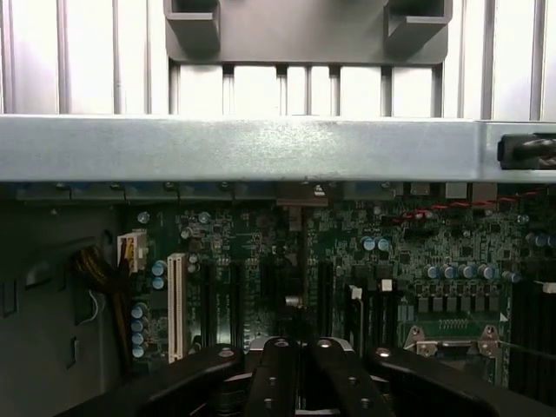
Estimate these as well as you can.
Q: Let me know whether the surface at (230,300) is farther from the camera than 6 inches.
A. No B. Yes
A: B.
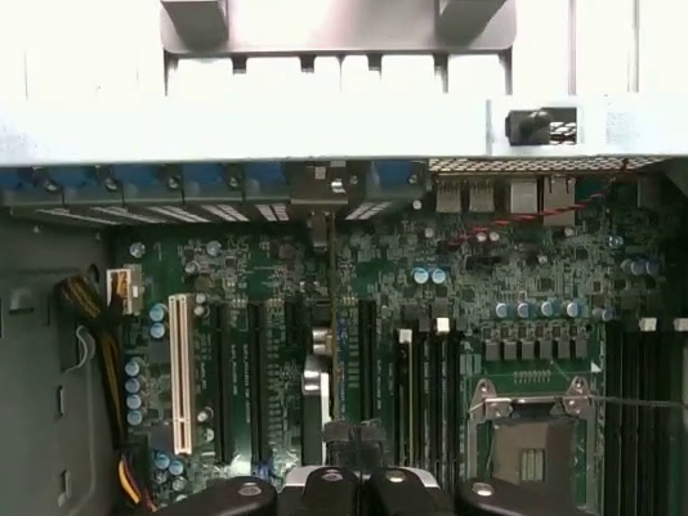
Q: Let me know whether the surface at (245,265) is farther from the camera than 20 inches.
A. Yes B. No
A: B.
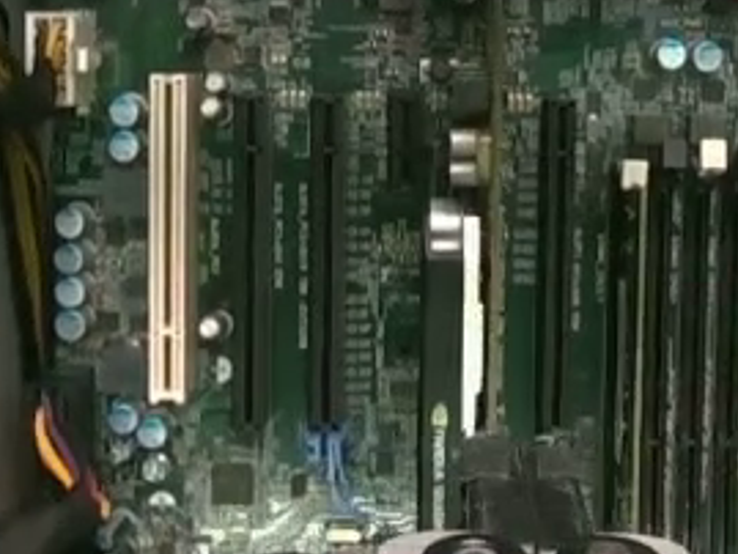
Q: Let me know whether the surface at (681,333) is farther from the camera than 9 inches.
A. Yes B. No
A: A.
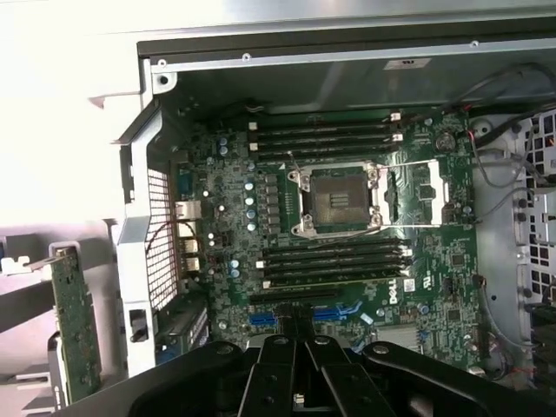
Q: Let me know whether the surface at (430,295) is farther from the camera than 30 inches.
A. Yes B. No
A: B.
